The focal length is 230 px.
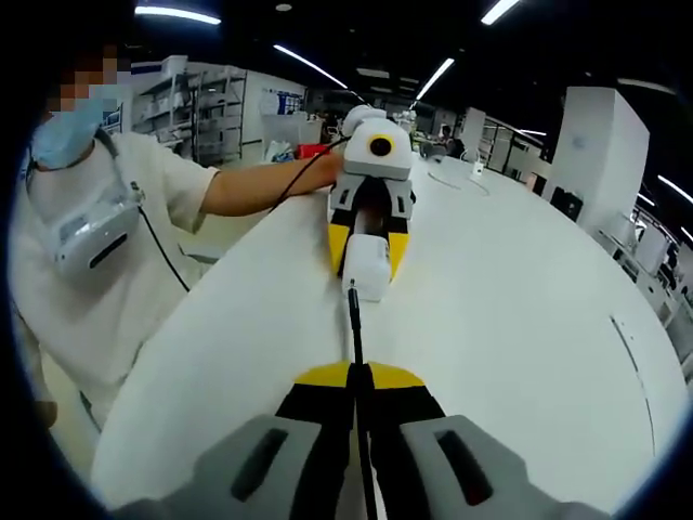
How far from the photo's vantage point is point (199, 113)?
9.077ft

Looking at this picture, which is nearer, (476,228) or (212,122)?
(476,228)

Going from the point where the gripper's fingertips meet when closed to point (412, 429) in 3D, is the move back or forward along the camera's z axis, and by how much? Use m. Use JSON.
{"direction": "back", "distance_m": 0.073}

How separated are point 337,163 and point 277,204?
0.118 m

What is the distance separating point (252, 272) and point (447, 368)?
0.589 feet

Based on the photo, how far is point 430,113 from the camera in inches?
217.81

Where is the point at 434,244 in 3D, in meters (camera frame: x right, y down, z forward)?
(0.096, -0.025, 0.284)

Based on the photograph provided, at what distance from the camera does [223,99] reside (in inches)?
122.24

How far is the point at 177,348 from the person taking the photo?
113mm

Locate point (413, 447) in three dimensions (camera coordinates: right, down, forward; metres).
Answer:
(0.014, 0.050, 0.046)

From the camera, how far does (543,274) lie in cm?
27.1

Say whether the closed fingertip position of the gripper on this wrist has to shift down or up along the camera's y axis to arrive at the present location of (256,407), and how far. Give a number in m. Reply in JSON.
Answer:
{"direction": "down", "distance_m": 0.025}

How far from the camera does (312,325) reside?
0.516 feet

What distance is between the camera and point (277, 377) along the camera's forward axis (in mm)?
119

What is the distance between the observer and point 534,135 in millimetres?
4197

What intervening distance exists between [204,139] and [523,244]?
16.352 ft

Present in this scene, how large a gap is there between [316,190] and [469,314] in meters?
0.323

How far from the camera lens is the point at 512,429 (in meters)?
0.096

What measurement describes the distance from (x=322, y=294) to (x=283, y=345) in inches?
2.26

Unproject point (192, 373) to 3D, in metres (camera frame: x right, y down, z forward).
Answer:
(-0.107, 0.070, 0.104)

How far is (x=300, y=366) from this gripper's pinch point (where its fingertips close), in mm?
49

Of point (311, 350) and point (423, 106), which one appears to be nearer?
point (311, 350)

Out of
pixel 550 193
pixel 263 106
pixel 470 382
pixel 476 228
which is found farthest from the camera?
pixel 263 106

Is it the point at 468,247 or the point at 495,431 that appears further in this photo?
the point at 468,247

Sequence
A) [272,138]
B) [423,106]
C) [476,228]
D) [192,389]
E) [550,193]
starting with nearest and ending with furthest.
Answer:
[192,389] → [476,228] → [272,138] → [550,193] → [423,106]

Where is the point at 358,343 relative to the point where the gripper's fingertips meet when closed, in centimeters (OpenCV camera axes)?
(-1.2, -0.6, 0.8)

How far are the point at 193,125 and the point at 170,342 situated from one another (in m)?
4.579
